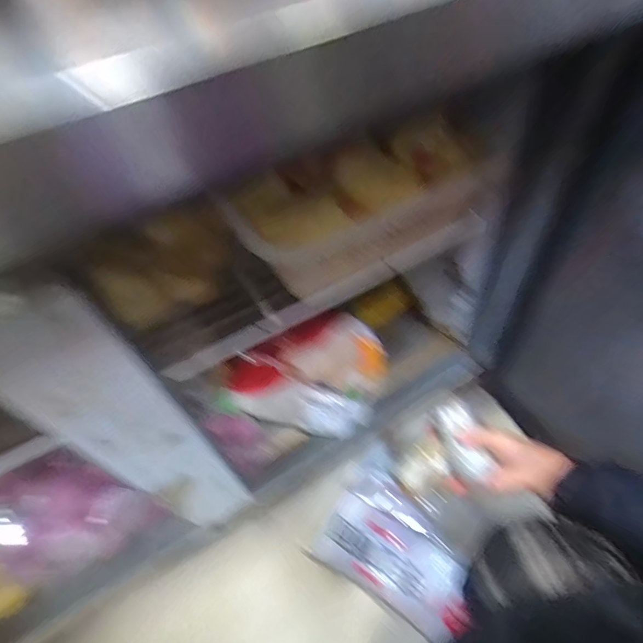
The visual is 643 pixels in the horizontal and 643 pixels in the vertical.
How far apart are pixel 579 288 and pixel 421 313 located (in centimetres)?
33.8

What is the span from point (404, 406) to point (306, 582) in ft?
1.231

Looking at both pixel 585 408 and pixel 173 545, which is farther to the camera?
pixel 585 408

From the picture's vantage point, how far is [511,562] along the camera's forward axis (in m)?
0.374

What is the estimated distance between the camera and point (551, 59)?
0.865ft

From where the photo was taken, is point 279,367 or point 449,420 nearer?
point 449,420

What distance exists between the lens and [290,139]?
459mm

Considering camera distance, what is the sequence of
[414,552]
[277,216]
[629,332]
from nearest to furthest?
[277,216]
[629,332]
[414,552]

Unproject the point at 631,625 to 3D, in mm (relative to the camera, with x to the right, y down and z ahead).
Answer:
(257, 252, 326)

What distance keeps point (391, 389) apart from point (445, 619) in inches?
14.98

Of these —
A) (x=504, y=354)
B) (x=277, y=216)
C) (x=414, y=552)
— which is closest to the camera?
(x=277, y=216)

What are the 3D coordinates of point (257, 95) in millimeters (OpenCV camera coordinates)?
(-71, -250, 435)

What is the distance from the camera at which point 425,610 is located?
0.636m

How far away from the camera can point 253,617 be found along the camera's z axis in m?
0.724

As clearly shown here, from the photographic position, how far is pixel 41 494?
1.706ft

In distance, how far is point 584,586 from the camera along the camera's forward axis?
0.344m

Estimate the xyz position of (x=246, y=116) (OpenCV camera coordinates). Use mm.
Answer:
(-87, -237, 454)

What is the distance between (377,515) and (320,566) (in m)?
0.146

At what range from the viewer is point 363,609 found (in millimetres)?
694

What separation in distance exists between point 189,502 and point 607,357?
2.261ft

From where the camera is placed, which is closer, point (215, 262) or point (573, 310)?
point (215, 262)

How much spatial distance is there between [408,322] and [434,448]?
1.416 feet

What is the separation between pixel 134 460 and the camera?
0.404m
